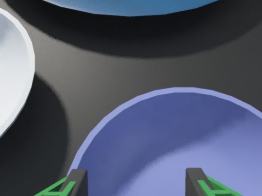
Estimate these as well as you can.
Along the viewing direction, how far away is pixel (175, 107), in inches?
Close to 5 in.
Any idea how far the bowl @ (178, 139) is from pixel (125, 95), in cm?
I get 4 cm.
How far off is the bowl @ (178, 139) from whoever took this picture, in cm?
Maybe 14 cm.
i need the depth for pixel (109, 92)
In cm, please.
Roughly 16 cm from the viewpoint.
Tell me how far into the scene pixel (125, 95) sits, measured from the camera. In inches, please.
About 6 in from the camera.
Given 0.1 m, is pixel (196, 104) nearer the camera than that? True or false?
False
